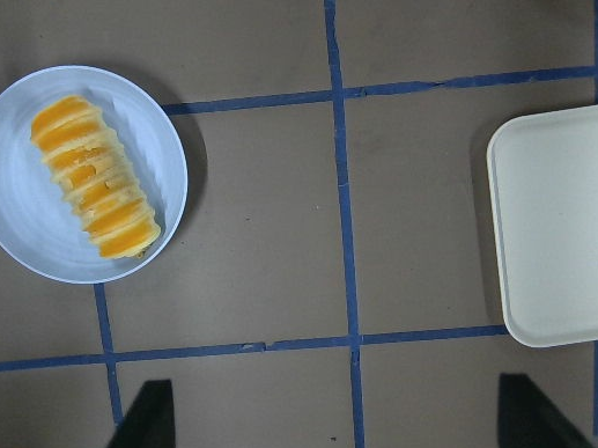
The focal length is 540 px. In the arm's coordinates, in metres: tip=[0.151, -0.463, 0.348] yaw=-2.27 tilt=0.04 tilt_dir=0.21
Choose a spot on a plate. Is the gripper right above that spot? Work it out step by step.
Plate: pixel (24, 212)
Going straight down, the gripper lands at: (317, 222)
Offset right in the picture ≈ -0.282 m
Offset up in the picture ≈ 0.017 m
Picture right, in the arm's axes = (cos(yaw), sin(yaw)) = (cos(-2.27), sin(-2.27)) = (-0.644, -0.765)
Picture up, in the arm's axes = (-sin(yaw), cos(yaw)) = (0.765, -0.644)
Move = offset right * picture right + offset up * picture up = -0.282 * (-0.644, -0.765) + 0.017 * (0.765, -0.644) = (0.195, 0.205) m
New position = tip + move = (0.151, -0.463) + (0.195, 0.205) = (0.346, -0.258) m
Distance to move = sqrt(0.195^2 + 0.205^2) = 0.283 m
Lined up (within 0.02 m)? 0.283 >= 0.02, so no
